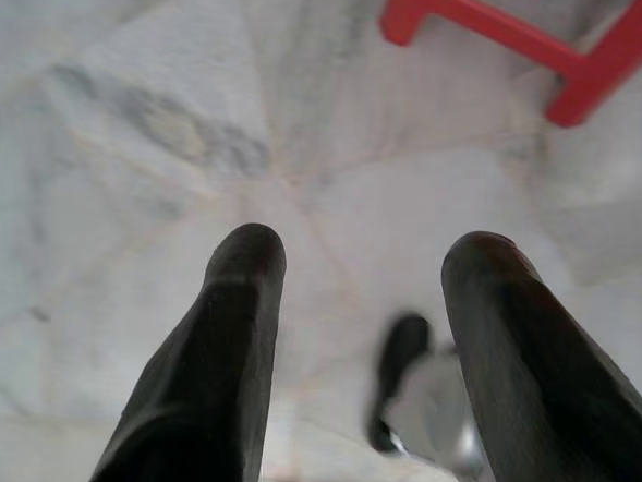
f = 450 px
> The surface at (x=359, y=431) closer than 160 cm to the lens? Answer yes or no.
yes
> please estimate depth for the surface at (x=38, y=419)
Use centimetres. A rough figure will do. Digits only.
68
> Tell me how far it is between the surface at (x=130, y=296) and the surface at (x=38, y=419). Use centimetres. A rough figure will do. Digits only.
23
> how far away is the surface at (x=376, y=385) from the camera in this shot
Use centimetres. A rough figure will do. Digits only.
64
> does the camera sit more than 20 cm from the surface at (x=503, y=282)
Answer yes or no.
no
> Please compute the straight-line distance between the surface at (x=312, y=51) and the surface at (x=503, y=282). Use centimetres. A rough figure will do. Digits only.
67
